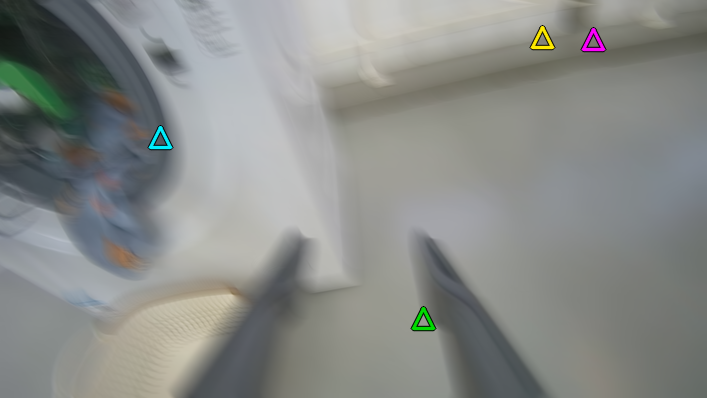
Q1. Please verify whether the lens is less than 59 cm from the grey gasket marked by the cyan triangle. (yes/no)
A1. Yes

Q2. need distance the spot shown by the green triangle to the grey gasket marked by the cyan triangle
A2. About 48.1 cm

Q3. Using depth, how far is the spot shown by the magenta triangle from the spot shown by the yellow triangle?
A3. About 17.6 cm

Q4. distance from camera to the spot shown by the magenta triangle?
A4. About 96.7 cm

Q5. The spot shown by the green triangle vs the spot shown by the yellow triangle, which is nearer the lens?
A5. The spot shown by the green triangle

